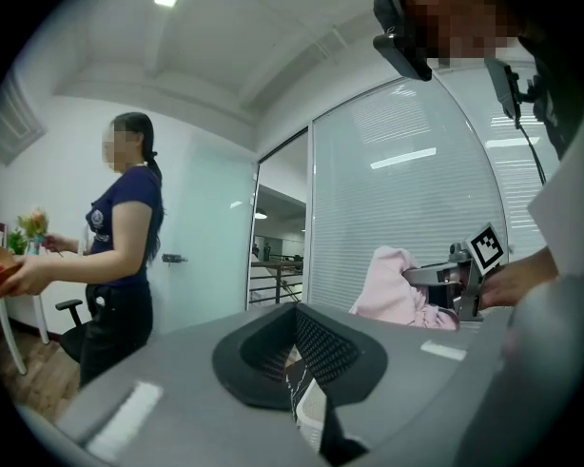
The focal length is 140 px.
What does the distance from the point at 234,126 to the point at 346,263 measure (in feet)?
7.46

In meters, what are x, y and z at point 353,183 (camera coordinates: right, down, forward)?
(0.389, -0.322, 0.846)

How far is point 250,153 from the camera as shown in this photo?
1.78 metres

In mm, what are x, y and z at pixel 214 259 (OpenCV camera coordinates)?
(-833, 276, 1424)

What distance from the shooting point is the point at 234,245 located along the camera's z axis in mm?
1587

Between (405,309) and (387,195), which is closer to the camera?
(405,309)

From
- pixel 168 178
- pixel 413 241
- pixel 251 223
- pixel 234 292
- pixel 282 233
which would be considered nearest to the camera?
pixel 413 241

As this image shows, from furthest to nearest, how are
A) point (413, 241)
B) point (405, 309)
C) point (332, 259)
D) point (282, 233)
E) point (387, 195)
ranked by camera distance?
point (282, 233) → point (332, 259) → point (387, 195) → point (413, 241) → point (405, 309)

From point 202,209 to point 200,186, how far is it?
9.91 inches

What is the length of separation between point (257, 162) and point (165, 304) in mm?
2016

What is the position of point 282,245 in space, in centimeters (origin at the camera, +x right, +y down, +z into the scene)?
(-19.4, 26.5, 305.7)

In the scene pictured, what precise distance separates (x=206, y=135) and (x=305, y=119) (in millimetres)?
1171

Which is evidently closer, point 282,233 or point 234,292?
point 234,292

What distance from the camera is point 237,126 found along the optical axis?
1.76m

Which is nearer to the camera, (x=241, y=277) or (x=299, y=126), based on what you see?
(x=299, y=126)

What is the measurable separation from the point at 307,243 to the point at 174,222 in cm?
127.8

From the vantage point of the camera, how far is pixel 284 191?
7.996 feet

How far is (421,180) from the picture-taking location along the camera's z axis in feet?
1.85

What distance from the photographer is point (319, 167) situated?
41.59 inches

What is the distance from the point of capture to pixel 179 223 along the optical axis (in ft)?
3.95

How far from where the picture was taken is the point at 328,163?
3.271 feet

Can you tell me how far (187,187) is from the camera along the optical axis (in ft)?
4.14

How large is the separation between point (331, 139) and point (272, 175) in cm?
142.3
